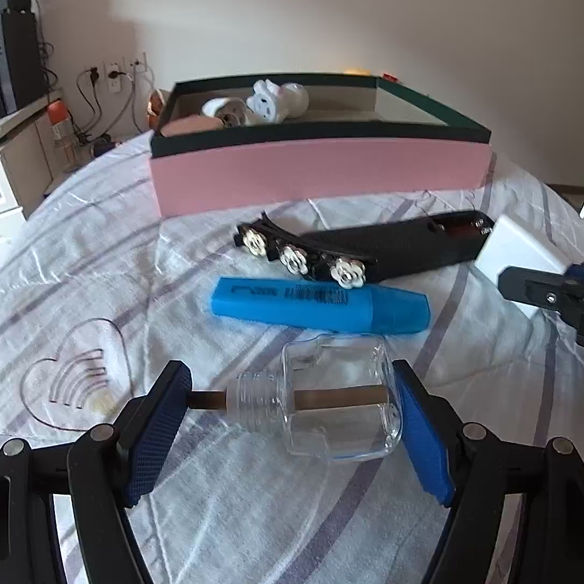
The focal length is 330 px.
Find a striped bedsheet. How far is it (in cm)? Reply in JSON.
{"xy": [238, 516], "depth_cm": 8.8}
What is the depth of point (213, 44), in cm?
102.0
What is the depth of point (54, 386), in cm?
12.0
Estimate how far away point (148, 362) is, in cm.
13.3
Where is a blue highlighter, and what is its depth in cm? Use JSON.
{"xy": [320, 306], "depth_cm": 14.5}
